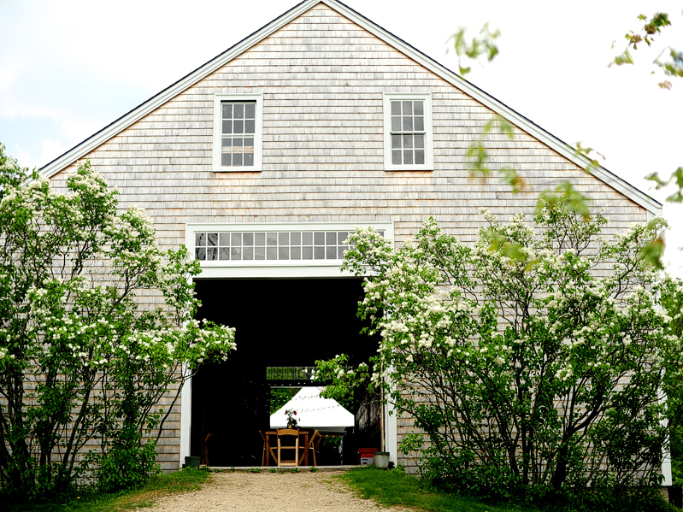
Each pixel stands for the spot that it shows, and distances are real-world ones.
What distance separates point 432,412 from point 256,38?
7.24 m

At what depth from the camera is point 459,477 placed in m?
9.94

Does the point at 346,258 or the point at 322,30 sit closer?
the point at 346,258

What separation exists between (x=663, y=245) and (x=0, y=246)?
987 centimetres

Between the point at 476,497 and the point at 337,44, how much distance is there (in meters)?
8.04

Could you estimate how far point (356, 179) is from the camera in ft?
40.3

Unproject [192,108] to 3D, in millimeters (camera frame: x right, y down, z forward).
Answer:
(-2615, -2602, 12567)

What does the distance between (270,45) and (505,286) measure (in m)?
6.10

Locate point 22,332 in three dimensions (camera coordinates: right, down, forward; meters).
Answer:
(-4.20, 1.00, 9.45)

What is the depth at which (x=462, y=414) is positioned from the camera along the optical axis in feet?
32.5

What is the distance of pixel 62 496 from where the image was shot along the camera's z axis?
9438mm

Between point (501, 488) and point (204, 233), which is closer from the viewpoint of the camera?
point (501, 488)

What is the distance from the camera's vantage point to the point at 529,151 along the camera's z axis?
12.4m

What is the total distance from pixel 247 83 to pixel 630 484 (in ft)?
29.6

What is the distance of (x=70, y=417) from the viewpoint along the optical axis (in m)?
9.73

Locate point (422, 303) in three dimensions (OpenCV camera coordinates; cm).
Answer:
(107, 63, 938)

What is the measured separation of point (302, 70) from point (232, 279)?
12.8 feet

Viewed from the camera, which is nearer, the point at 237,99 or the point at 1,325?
the point at 1,325

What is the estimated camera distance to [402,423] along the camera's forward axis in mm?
11531

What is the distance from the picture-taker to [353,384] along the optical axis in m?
9.66

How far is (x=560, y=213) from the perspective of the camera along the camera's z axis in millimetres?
10566
